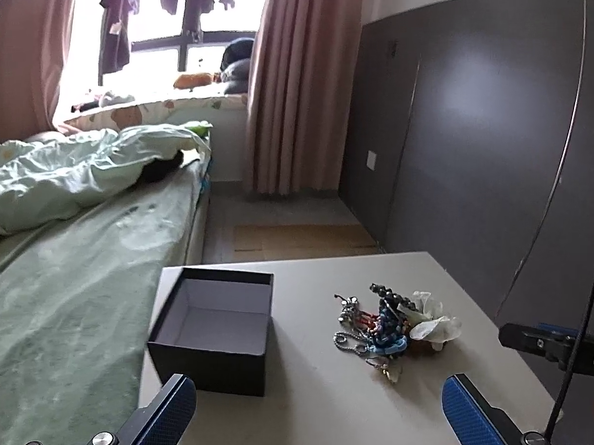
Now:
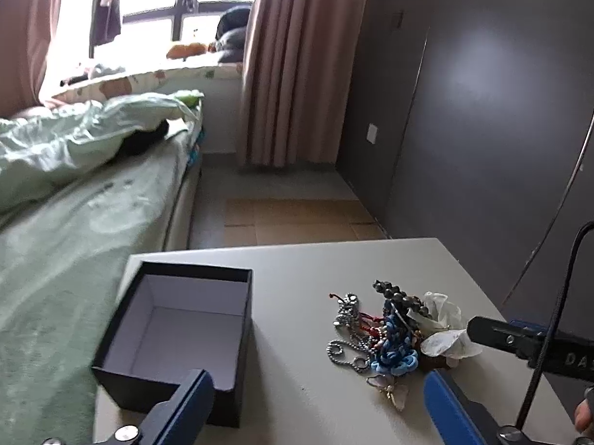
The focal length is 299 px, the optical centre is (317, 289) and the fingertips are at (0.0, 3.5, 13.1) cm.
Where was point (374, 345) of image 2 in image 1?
[371, 333]
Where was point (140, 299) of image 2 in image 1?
[180, 299]
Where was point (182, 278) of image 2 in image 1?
[215, 281]
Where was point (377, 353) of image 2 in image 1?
[373, 338]
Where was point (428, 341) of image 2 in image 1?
[415, 328]
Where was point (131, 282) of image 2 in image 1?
[175, 283]
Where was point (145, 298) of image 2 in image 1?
[183, 298]
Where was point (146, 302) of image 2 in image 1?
[183, 302]
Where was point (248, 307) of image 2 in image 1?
[270, 305]
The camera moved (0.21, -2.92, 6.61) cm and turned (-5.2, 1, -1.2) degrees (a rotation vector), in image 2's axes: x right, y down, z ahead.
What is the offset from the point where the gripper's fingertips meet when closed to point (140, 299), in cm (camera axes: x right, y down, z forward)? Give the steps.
In image 1: (180, 299)
Lens distortion: too large to triangulate
Depth: about 22.9 cm
Right of the camera: about -15.4 cm
Down from the camera: about 0.9 cm
Offset = (right, down, depth) - fingertips = (-15.4, 0.9, 22.9) - (0.0, 3.5, 13.1) = (-15.4, -2.6, 9.8) cm
Between the fingers? no
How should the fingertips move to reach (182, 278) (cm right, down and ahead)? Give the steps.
In image 1: (215, 281)
Lens distortion: too large to triangulate
Depth: about 24.2 cm
Right of the camera: about -11.7 cm
Down from the camera: about -1.0 cm
Offset = (right, down, depth) - fingertips = (-11.7, -1.0, 24.2) - (0.0, 3.5, 13.1) = (-11.7, -4.5, 11.1) cm
Between the fingers? no
